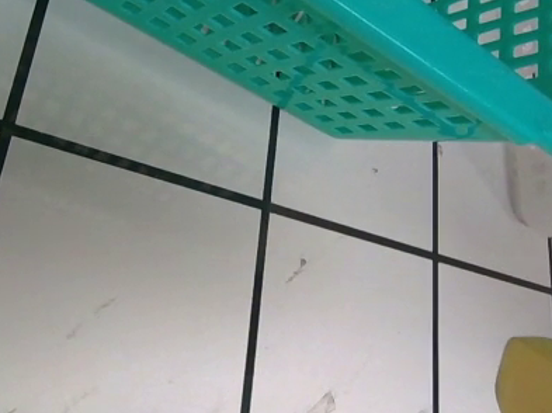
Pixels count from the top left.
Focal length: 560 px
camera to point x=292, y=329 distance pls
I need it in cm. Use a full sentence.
The estimated depth of point x=292, y=329 from the camera is 21.6 cm.
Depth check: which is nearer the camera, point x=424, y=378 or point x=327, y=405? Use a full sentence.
Of point x=424, y=378 and point x=327, y=405, the one in front from the camera's view is point x=327, y=405.
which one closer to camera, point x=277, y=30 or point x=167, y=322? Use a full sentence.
Between point x=277, y=30 and point x=167, y=322, the one that comes first in depth is point x=277, y=30.
